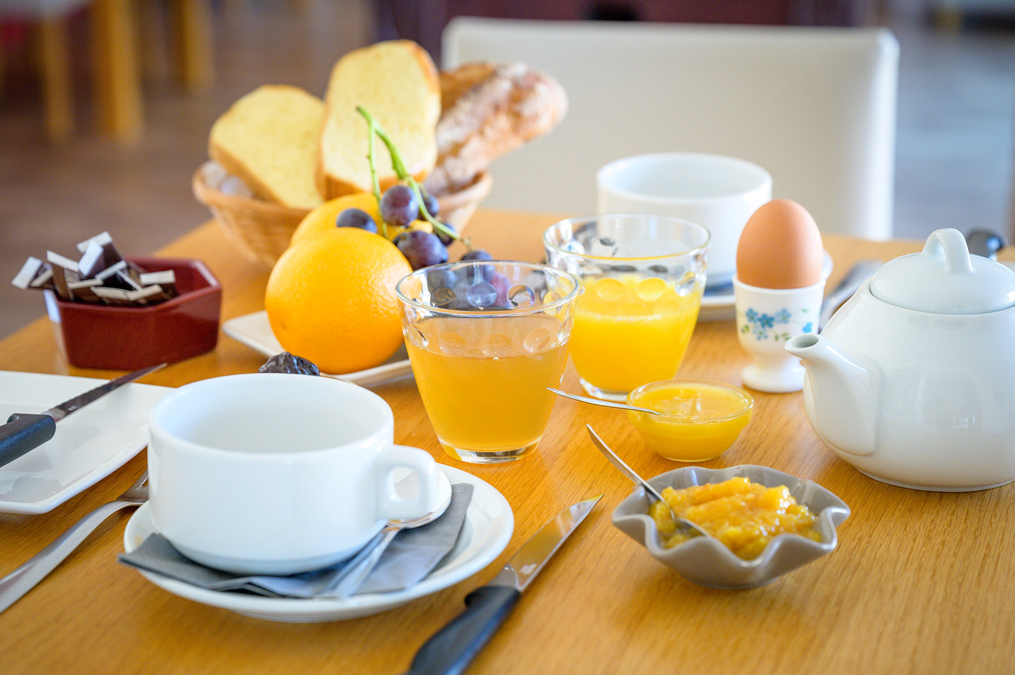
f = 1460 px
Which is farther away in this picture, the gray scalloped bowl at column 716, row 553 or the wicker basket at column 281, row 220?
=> The wicker basket.
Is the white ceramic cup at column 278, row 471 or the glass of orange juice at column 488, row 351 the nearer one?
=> The white ceramic cup.
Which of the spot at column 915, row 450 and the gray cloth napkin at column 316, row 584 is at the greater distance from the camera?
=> The spot at column 915, row 450.
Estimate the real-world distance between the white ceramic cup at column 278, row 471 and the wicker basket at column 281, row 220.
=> 0.439 metres.
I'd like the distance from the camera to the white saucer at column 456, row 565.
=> 0.611 metres.
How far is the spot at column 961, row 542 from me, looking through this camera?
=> 0.672 metres.
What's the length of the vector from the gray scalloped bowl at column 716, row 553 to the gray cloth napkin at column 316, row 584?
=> 0.164 metres.
